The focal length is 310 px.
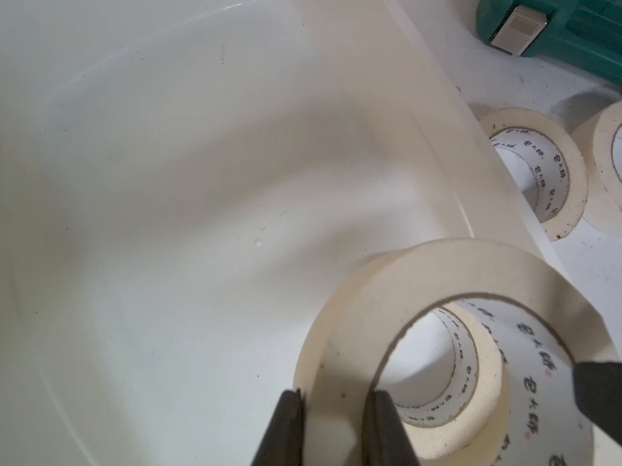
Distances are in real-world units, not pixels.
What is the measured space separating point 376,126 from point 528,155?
0.14 metres

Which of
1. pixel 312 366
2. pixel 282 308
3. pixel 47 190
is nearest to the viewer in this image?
pixel 312 366

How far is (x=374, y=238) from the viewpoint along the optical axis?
27.1 centimetres

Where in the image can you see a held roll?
(447,261)

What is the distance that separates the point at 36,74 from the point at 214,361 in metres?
0.27

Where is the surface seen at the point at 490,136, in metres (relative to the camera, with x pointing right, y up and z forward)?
(0.156, 0.078, 0.258)

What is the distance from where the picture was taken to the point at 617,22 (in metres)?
0.26

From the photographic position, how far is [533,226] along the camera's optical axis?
202 mm

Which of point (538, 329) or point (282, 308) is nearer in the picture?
point (538, 329)

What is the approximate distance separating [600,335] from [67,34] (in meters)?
0.40

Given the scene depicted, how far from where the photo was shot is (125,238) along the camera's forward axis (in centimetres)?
27.6

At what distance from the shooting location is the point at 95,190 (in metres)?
0.28

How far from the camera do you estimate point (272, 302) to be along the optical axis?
26.5cm

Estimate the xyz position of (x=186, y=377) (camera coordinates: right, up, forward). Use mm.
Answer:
(-97, -107, 257)

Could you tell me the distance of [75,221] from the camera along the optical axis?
279 mm

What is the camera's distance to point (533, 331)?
0.351ft

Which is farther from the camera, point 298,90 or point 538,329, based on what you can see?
point 298,90

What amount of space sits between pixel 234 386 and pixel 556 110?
0.38 metres
